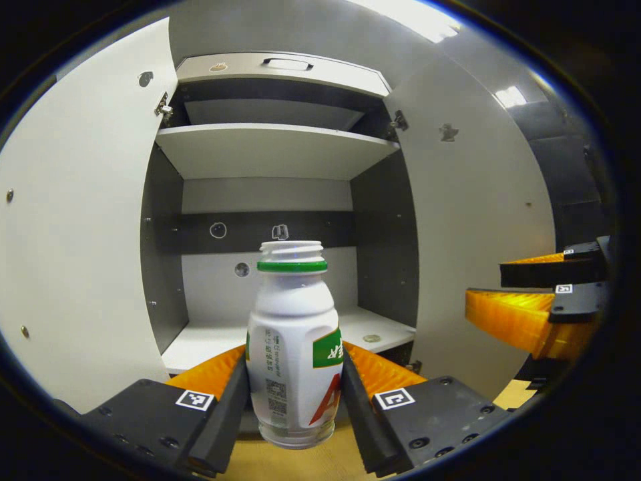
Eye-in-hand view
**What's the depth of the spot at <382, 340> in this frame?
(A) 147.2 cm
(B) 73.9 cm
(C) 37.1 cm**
C

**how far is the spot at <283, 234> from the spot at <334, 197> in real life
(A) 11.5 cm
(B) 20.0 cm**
B

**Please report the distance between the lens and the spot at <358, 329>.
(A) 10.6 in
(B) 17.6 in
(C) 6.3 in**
B

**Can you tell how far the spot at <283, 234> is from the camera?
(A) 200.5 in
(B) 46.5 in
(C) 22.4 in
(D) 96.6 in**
C

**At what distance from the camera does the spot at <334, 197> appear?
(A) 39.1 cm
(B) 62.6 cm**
B

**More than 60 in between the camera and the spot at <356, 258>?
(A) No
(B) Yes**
A

